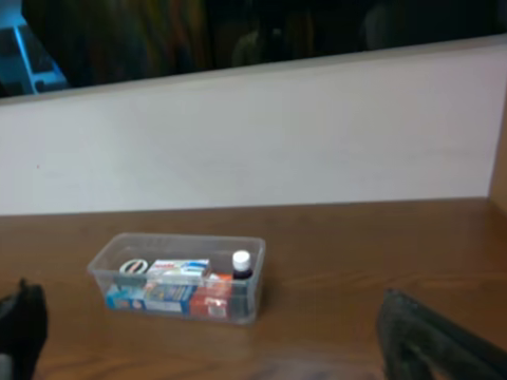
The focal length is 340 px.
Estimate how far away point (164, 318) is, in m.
0.624
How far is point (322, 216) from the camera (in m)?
0.871
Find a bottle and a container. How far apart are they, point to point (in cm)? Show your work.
Bottle: at (241, 257), depth ≈ 57.9 cm
Container: at (218, 299), depth ≈ 57.9 cm
Gap in the image plane ≈ 8.2 cm
Depth gap = 57.9 − 57.9 = 0.0 cm
Straight-line distance = √(gap in the image plane² + depth gap²) = √(8.2² + 0.0²) = 8.2 cm
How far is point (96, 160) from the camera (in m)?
1.013
